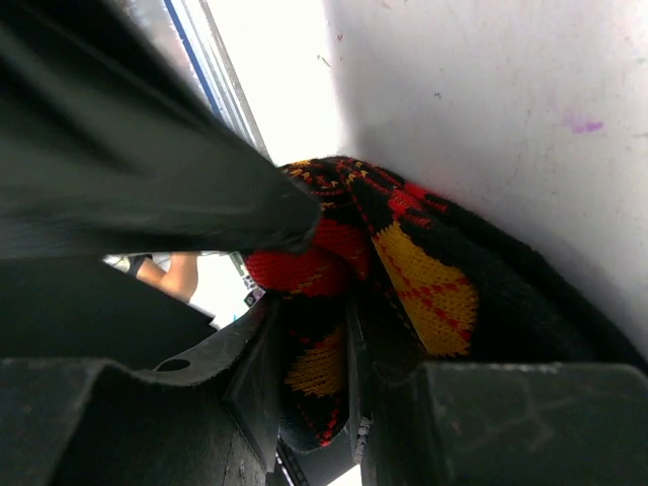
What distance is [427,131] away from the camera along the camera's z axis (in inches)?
3.42

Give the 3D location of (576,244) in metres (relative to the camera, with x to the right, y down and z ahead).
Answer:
(0.040, 0.001, 0.065)

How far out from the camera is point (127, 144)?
0.061 meters

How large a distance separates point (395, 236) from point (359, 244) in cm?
2.4

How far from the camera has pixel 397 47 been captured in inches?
3.25

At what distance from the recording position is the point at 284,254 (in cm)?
11.6

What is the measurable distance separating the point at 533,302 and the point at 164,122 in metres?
0.072

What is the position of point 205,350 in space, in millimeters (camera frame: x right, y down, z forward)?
(-27, 23, 84)

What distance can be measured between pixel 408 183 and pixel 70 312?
99 millimetres

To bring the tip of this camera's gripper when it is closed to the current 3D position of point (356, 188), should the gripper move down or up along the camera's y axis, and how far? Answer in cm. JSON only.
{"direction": "up", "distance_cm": 3.2}

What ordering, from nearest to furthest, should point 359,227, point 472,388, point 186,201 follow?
1. point 472,388
2. point 186,201
3. point 359,227

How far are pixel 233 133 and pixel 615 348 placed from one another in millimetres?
76

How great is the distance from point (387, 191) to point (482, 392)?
0.066 m

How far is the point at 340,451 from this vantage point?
1.127 ft

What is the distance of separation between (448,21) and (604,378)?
0.196 feet

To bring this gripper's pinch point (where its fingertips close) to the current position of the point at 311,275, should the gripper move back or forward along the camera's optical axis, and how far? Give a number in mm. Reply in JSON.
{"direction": "back", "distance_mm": 32}

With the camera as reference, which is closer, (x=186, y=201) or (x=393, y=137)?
(x=186, y=201)

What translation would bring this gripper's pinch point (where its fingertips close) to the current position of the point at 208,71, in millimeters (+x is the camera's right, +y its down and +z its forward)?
(-74, -126, 102)

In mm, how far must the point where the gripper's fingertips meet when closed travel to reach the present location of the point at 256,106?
107

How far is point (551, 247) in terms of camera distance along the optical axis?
70 mm

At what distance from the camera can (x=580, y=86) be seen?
52mm

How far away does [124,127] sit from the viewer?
0.062 meters

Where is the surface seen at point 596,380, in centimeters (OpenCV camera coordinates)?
(2.2, 1.2, 3.3)

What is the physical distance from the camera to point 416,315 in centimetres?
9.4

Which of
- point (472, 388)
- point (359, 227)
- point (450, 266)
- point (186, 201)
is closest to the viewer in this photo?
point (472, 388)

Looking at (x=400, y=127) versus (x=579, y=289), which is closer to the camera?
(x=579, y=289)

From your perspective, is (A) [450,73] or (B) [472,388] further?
(A) [450,73]
